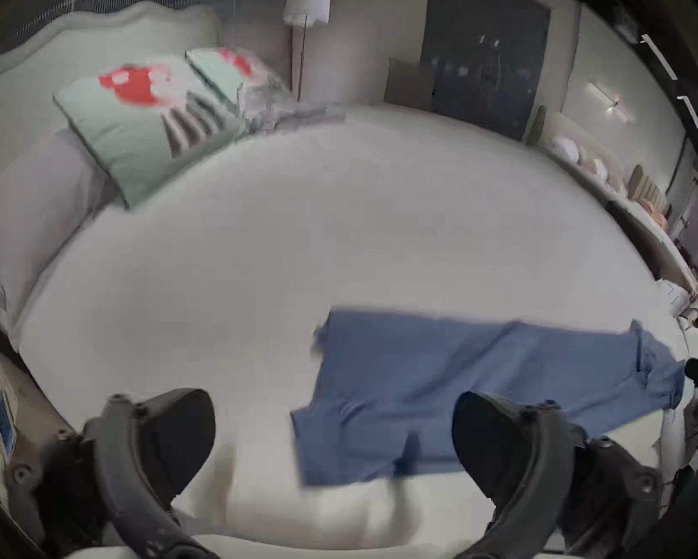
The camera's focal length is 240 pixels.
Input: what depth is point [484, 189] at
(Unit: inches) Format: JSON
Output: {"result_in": 17.0}
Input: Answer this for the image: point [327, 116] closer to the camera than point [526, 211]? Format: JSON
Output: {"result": false}
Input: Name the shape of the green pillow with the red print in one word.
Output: Square
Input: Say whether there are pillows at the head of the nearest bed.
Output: Yes, there are.
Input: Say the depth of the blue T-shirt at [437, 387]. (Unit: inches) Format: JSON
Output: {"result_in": 6.6}
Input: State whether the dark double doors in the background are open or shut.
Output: The dark double doors are shut.
